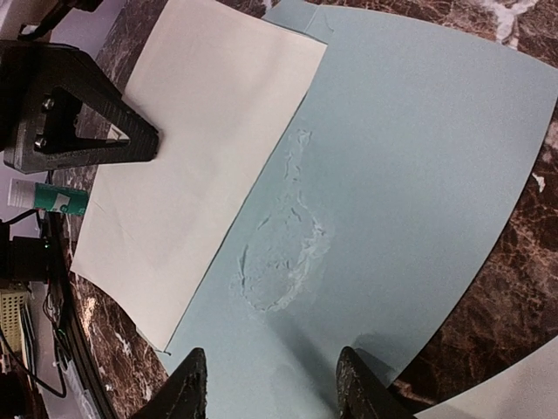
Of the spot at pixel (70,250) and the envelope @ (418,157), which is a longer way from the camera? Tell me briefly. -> Looks like the spot at pixel (70,250).
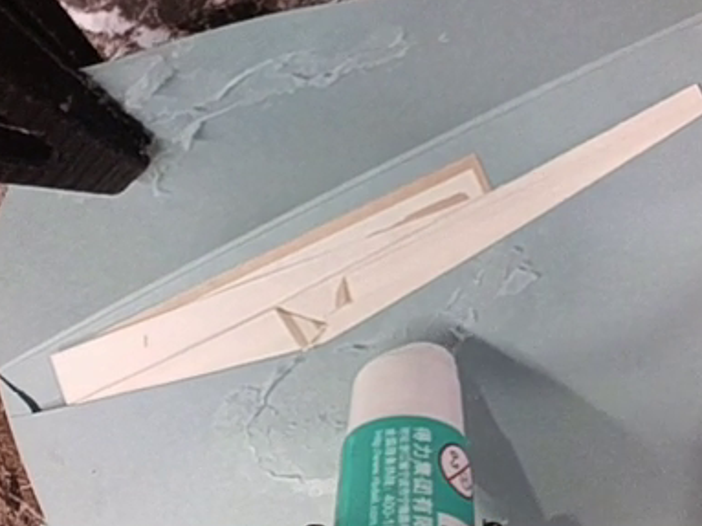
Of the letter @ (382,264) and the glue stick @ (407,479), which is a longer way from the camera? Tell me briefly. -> Looks like the letter.
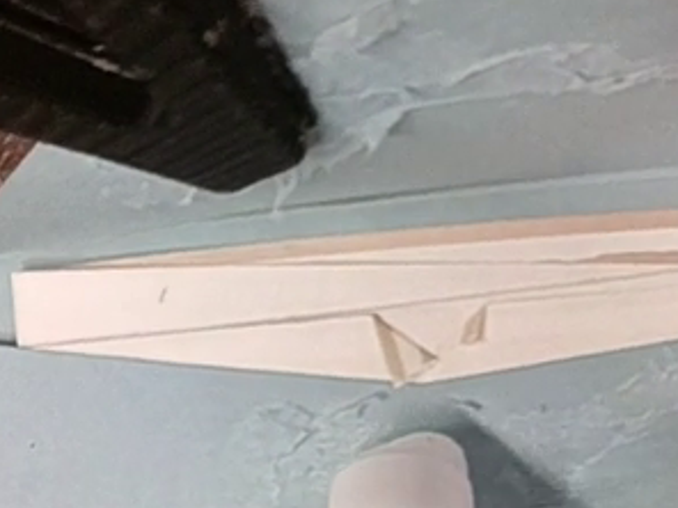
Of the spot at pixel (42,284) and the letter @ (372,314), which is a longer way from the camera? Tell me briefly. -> Looks like the spot at pixel (42,284).
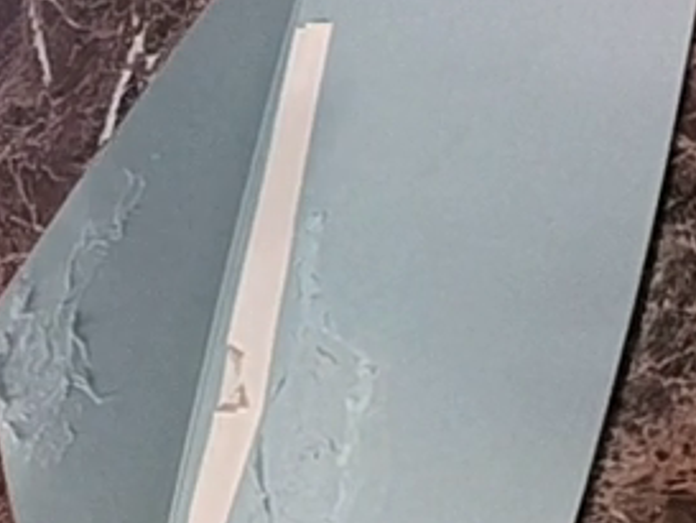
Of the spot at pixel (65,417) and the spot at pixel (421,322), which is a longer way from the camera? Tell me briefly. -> Looks like the spot at pixel (65,417).
